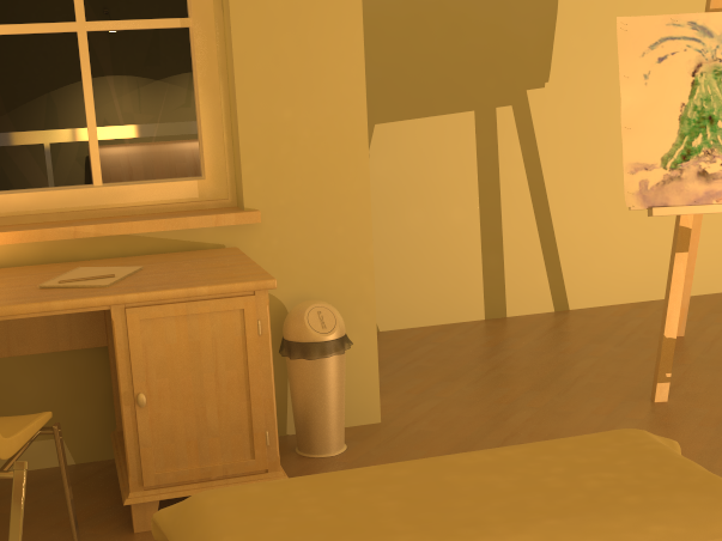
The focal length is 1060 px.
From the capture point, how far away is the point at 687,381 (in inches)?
170

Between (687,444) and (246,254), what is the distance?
1.65m

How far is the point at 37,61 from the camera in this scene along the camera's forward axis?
3.59 meters

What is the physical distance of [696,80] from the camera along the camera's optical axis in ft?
13.2

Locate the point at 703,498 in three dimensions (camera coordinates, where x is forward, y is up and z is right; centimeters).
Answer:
(209, -45, 68)

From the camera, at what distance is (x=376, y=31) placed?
517 cm

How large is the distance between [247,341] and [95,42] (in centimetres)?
126

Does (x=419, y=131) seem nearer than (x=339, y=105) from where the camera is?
No

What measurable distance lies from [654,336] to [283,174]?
2.22 m

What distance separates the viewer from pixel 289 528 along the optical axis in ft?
6.69

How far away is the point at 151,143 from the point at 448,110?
201 cm

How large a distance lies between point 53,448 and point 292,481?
1.66 meters

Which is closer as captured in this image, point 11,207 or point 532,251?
point 11,207

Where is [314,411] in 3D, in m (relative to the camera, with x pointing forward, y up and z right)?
(3.60, -0.48, -0.16)

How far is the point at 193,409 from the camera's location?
307 centimetres

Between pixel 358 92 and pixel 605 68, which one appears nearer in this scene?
pixel 358 92

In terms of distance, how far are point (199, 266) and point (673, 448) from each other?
1.55m

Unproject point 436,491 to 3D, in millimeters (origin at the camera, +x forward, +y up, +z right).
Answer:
(2195, -461, 157)

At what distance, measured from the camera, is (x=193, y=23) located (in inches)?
145

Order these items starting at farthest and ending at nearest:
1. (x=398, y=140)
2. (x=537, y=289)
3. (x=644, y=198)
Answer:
(x=537, y=289), (x=398, y=140), (x=644, y=198)

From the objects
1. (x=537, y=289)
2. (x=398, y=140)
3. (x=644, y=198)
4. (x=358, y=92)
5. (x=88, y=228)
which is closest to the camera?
(x=88, y=228)

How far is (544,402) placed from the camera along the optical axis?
13.5ft

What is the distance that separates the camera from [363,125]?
12.4 feet
